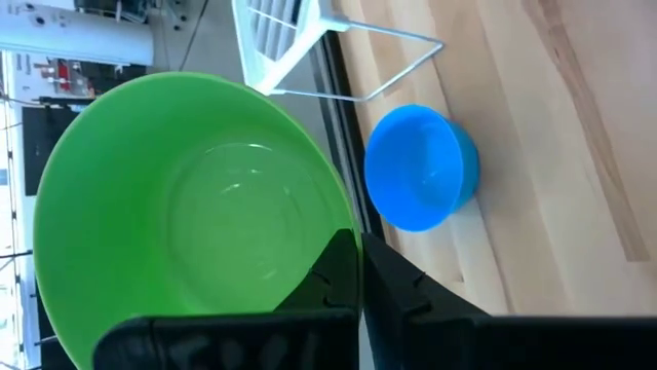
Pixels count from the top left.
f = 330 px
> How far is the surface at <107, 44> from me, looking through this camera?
The surface at <107, 44> sits about 4.194 m away.
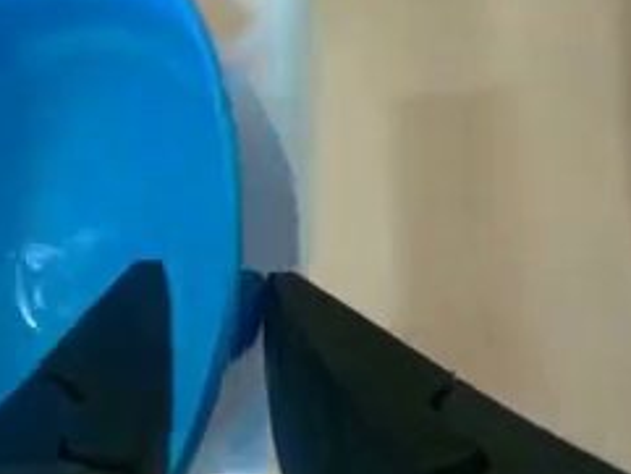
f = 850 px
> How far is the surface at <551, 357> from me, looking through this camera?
The surface at <551, 357> sits about 0.288 m away.
